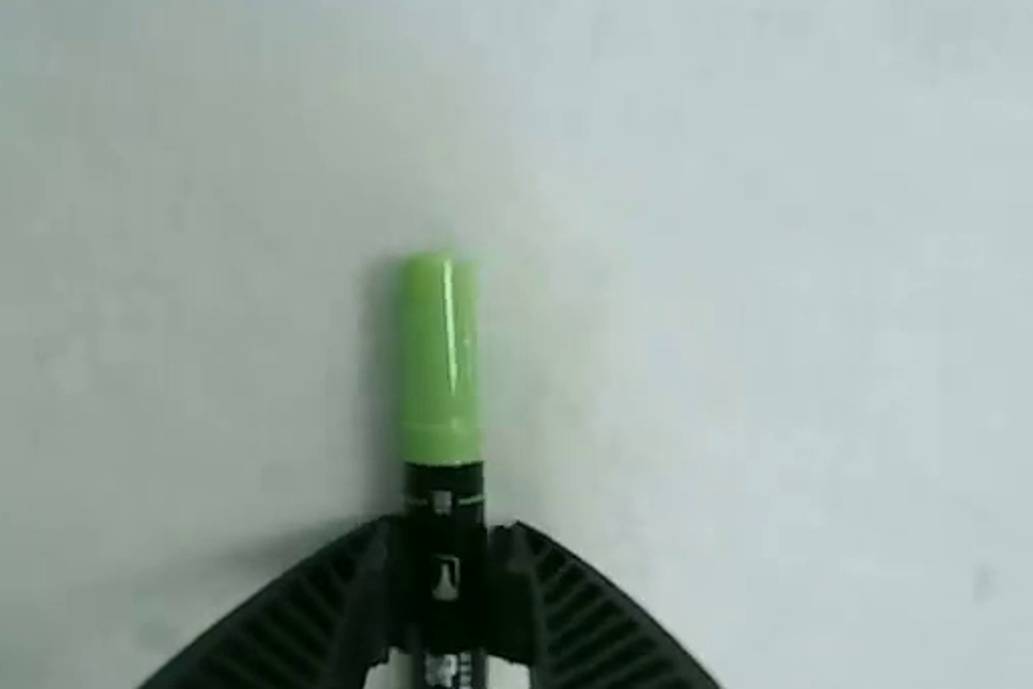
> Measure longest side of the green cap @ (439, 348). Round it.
My estimate is 3 cm.
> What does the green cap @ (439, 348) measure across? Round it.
It's about 1 cm across.
